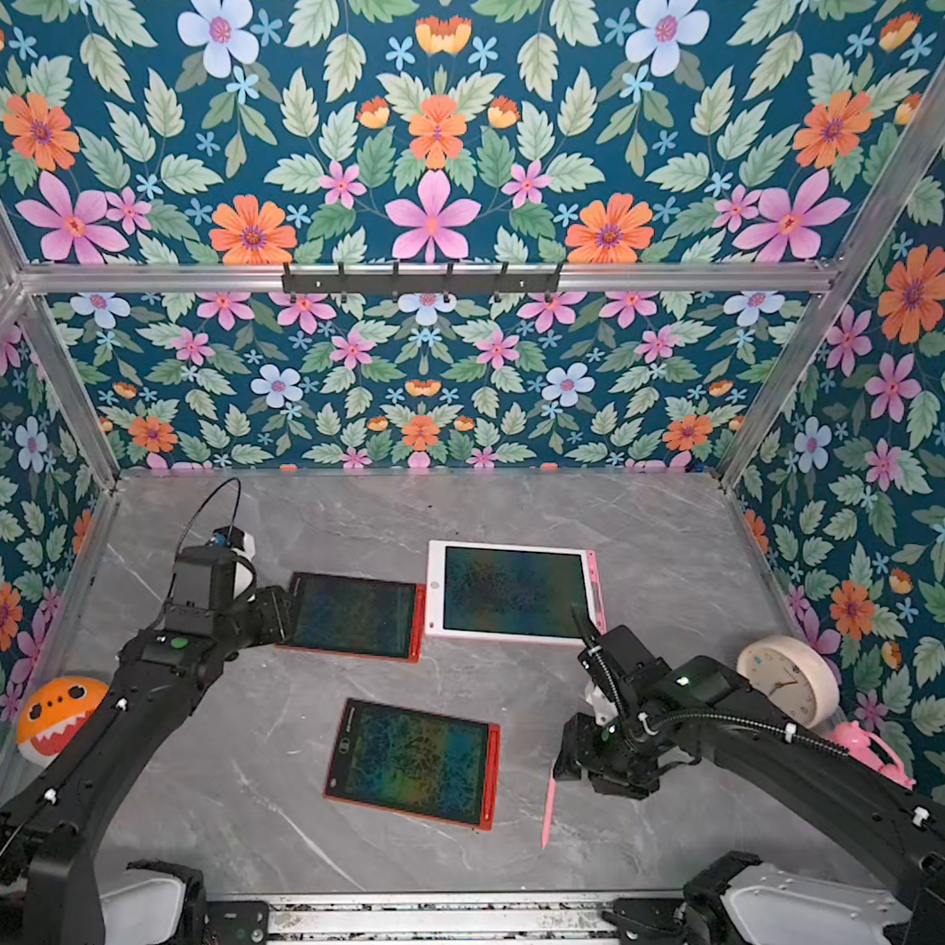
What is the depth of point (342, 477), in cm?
124.3
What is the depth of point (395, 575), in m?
1.085
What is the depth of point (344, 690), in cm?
95.7
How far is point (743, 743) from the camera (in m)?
0.535
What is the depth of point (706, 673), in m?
0.601
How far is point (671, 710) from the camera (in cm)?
58.4
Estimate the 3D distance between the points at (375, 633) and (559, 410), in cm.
52.1
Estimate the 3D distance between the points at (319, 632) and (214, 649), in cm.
38.7
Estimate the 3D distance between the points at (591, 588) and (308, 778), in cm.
53.2
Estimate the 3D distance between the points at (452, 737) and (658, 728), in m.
0.369
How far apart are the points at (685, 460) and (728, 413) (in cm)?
12.4
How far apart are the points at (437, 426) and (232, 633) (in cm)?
62.8
